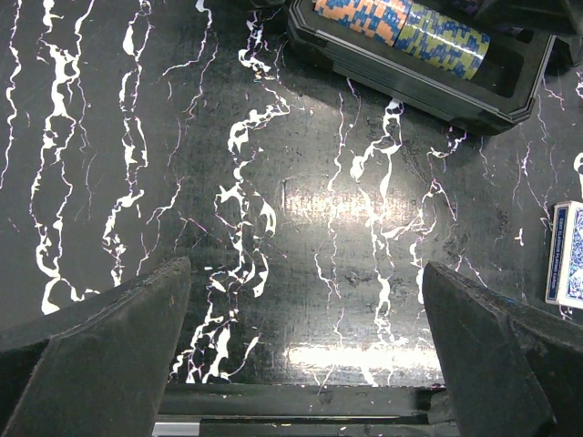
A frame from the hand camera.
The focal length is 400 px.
In 3D, how far are the fingertips from the teal chip roll at (442, 41)? Reply in plain English.
Answer:
23.4 cm in a straight line.
